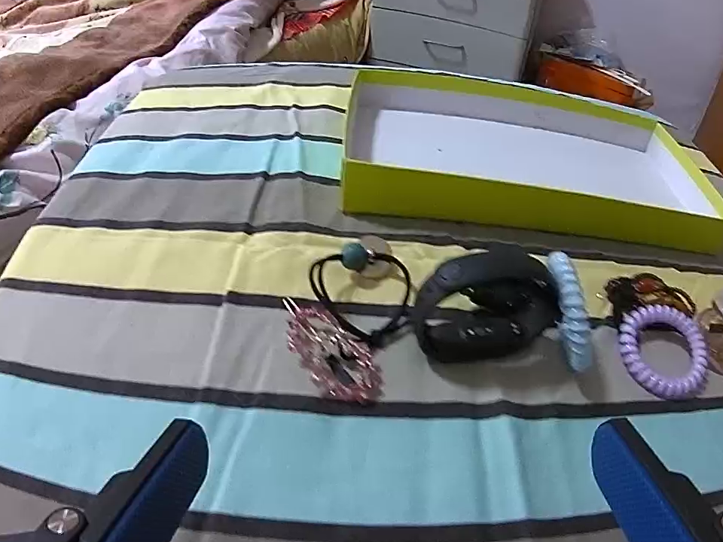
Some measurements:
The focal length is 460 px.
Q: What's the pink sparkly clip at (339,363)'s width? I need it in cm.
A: I'd say 2.3 cm.
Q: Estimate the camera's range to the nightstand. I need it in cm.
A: Roughly 94.0 cm.
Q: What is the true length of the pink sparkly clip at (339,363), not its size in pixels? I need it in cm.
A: It measures roughly 5.1 cm.
